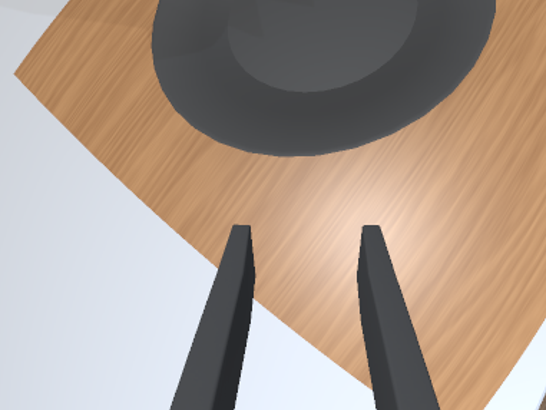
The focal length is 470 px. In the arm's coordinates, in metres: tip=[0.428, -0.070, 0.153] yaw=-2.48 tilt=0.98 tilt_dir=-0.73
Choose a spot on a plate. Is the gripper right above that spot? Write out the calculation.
Plate: pixel (323, 17)
Where the gripper would land if lowered vertically: (357, 282)
Offset right in the image: about -0.016 m
Offset up in the image: about 0.154 m
Image right, in the arm's axes = (cos(yaw), sin(yaw)) = (cos(-2.48), sin(-2.48)) = (-0.789, -0.614)
Image up, in the arm's axes = (-sin(yaw), cos(yaw)) = (0.614, -0.789)
Move = offset right * image right + offset up * image up = -0.016 * (-0.789, -0.614) + 0.154 * (0.614, -0.789) = (0.107, -0.112) m
New position = tip + move = (0.428, -0.070) + (0.107, -0.112) = (0.535, -0.182) m
Distance to move = sqrt(0.107^2 + (-0.112)^2) = 0.155 m
Lined up (within 0.02 m)? 0.155 >= 0.02, so no
